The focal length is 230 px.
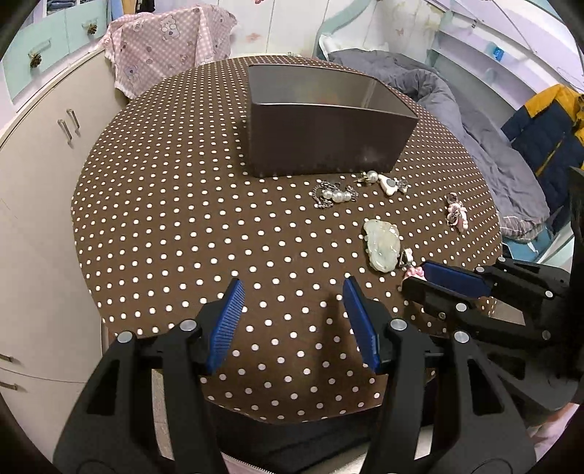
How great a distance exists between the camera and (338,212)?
172 millimetres

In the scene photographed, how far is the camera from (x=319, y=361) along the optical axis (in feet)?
0.367

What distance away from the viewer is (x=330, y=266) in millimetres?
147

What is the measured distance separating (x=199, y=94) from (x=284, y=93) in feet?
0.453

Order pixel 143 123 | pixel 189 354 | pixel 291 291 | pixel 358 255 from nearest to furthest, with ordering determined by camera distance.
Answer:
pixel 189 354 → pixel 291 291 → pixel 358 255 → pixel 143 123

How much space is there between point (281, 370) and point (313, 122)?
0.158 m

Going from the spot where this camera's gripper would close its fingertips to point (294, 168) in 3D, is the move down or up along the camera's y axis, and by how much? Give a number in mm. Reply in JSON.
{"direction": "up", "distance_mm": 82}

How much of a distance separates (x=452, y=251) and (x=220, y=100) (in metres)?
0.313

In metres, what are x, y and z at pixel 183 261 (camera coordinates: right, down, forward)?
(-0.071, 0.023, 0.133)

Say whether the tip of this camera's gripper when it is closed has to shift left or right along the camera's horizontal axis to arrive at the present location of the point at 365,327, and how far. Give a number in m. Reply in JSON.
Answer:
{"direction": "right", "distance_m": 0.028}

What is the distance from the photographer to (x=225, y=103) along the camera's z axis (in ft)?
0.800

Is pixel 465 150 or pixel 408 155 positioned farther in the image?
pixel 465 150

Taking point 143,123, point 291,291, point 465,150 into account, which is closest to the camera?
point 291,291

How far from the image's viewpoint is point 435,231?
17.7 cm

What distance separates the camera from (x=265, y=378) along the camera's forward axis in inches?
4.05

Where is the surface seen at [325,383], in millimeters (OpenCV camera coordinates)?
(19, 90, 105)

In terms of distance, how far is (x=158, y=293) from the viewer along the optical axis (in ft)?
0.388

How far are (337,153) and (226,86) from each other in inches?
8.73

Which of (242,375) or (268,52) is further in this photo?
(268,52)

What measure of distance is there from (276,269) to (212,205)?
0.068 meters

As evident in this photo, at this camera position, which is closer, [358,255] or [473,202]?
[358,255]

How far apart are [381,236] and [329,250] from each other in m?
0.041

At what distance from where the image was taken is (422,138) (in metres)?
0.271

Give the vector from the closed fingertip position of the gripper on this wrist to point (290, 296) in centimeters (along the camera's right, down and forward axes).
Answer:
(-0.1, 0.8, 0.1)

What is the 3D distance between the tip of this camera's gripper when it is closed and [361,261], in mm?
53

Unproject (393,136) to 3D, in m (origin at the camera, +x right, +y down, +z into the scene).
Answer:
(0.086, -0.077, 0.170)

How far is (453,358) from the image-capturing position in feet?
0.167
